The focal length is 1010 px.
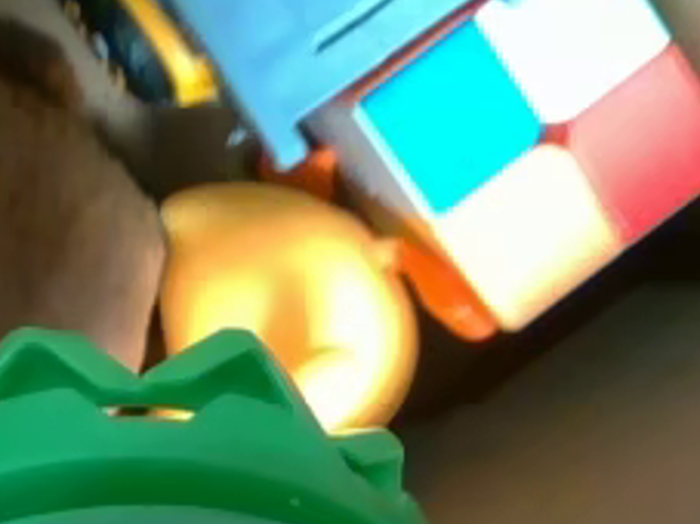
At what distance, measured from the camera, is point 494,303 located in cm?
18.1

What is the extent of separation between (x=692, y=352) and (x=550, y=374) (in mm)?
29

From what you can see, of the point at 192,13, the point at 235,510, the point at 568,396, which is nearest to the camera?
the point at 235,510

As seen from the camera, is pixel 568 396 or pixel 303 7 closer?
pixel 303 7

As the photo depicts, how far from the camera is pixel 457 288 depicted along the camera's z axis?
183 millimetres

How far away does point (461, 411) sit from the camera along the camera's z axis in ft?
0.714

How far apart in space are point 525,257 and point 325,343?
1.44 inches

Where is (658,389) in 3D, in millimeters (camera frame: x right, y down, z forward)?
(51, 22, 187)

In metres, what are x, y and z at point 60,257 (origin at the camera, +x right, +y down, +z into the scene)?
(-0.045, -0.001, 0.150)

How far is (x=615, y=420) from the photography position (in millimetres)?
185

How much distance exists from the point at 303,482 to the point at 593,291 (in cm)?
16.2

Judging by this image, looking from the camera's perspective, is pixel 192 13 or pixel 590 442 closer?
pixel 192 13

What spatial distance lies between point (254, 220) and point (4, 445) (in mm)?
117

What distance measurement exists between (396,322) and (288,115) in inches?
1.90

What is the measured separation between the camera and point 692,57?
0.610ft

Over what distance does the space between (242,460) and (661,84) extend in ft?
0.440

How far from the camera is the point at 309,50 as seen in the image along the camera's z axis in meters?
0.153

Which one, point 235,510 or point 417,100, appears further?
point 417,100

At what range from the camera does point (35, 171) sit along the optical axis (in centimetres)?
15.0

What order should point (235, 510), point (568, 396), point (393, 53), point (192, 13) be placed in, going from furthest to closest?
point (568, 396)
point (393, 53)
point (192, 13)
point (235, 510)

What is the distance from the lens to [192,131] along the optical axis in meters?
0.210

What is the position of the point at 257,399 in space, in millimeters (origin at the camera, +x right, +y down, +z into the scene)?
(-8, 11, 81)

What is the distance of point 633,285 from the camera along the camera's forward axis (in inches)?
8.89
